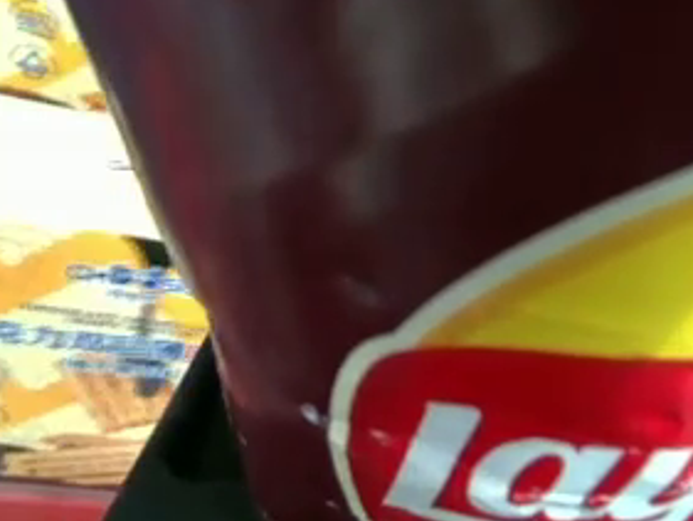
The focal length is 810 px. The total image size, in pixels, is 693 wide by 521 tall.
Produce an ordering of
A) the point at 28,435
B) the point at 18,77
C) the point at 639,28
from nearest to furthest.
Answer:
the point at 639,28, the point at 28,435, the point at 18,77

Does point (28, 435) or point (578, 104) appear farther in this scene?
point (28, 435)

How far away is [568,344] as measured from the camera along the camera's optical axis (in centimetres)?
4.8

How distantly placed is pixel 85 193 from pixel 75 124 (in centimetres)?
2.5

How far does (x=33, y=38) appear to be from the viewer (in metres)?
0.35

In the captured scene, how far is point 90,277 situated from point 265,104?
18.3 centimetres

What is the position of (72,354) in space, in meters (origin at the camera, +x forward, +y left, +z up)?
(0.232, 0.076, -0.026)

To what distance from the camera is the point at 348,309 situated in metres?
0.05

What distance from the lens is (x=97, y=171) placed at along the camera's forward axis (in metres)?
0.21

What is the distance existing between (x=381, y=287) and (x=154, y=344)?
19.3cm

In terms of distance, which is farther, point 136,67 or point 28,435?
point 28,435

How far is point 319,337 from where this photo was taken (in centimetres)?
5.3

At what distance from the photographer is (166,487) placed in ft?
0.28

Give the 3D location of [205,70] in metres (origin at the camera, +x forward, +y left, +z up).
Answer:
(0.043, 0.007, 0.010)

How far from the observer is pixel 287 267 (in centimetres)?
5.0

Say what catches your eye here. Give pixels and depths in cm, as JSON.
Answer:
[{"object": "dark red chip can", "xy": [496, 112], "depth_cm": 3.9}]

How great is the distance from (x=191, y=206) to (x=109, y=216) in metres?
0.16

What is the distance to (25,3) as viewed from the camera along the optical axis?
13.14 inches
